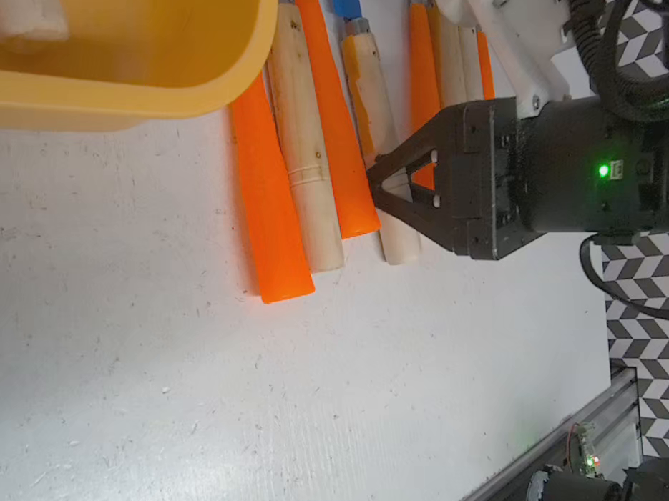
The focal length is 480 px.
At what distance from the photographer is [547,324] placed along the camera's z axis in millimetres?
486

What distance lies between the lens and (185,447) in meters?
0.21

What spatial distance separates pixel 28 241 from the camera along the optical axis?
17.2 cm

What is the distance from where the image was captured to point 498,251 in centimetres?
23.8

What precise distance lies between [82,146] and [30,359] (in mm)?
81

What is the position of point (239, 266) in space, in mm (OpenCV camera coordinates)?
(-48, 9, 239)

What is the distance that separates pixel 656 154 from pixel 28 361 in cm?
25.1

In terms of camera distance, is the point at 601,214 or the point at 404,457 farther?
the point at 404,457

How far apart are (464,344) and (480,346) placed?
0.02 metres

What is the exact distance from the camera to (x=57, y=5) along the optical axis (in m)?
0.17

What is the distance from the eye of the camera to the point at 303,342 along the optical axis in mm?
265

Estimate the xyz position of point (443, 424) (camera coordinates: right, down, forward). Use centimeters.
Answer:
(7.9, 12.1, 35.4)

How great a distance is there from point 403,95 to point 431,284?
0.408ft

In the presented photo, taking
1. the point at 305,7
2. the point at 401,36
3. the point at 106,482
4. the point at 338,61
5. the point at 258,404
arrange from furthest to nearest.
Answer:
the point at 401,36 > the point at 338,61 > the point at 305,7 > the point at 258,404 > the point at 106,482

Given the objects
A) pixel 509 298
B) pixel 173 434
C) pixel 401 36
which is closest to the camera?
pixel 173 434

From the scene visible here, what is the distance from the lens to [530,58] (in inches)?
9.59

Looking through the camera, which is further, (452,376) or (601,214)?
(452,376)

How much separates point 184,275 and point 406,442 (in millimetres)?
195

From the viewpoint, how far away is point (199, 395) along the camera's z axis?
217mm

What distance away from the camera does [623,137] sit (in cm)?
20.8

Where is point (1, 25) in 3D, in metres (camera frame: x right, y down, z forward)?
(-0.112, -0.070, 0.158)

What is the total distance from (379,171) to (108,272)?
16.2cm

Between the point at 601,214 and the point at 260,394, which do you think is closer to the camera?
the point at 601,214
